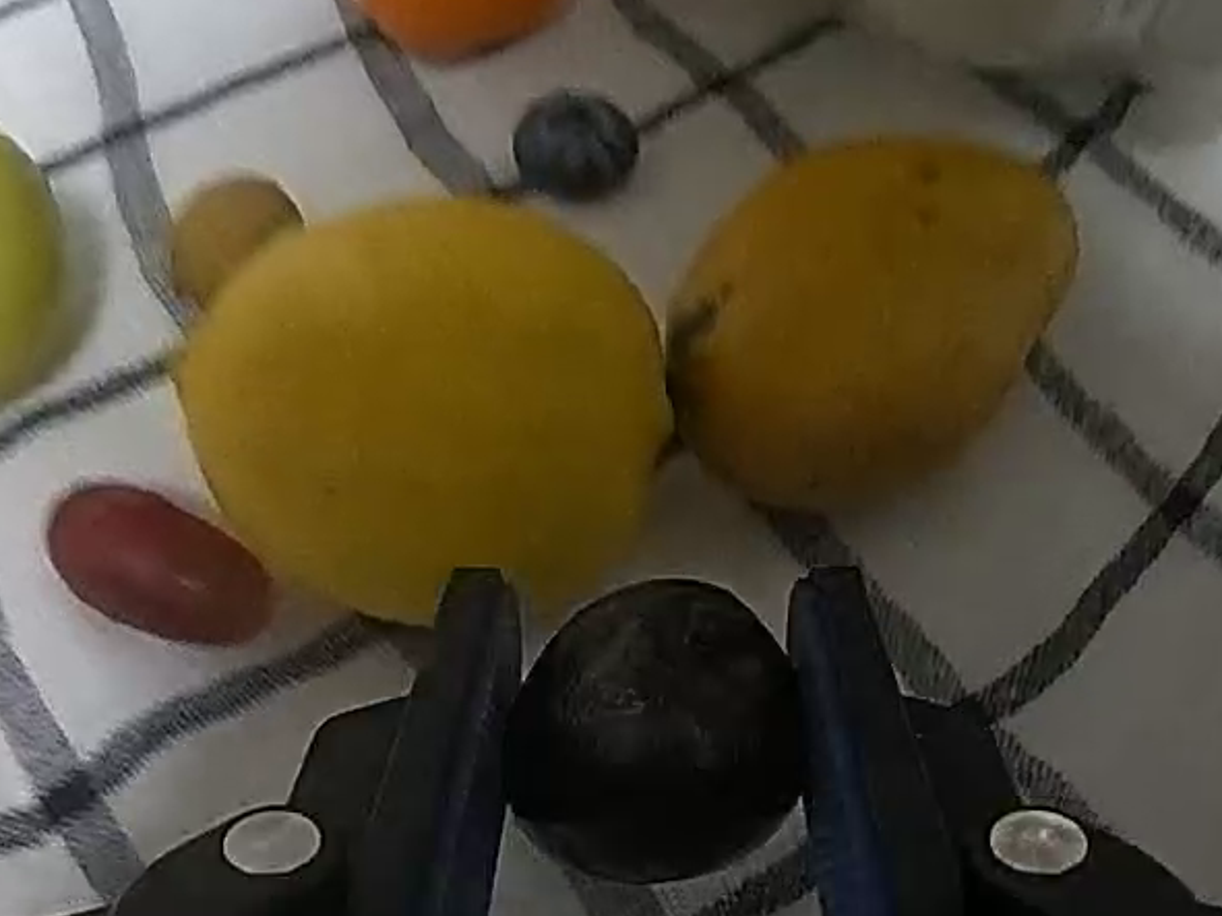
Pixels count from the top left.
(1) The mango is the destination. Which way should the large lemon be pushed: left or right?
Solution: right
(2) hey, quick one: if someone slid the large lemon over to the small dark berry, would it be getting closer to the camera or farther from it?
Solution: farther
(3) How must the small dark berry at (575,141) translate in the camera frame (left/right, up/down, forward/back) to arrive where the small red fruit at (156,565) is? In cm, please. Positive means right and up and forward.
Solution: (-5.3, -6.2, -6.2)
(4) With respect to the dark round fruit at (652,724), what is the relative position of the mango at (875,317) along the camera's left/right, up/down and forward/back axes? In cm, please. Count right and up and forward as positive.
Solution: (2.9, 3.4, 5.9)
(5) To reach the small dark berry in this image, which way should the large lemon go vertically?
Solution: up
